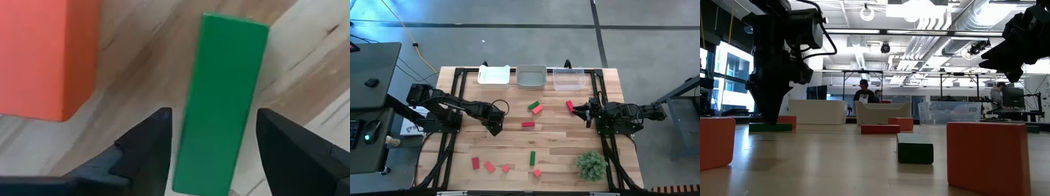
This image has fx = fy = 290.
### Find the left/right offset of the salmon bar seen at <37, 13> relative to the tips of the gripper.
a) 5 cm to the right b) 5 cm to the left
b) 5 cm to the left

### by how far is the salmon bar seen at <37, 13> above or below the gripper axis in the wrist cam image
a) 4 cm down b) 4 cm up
b) 4 cm up

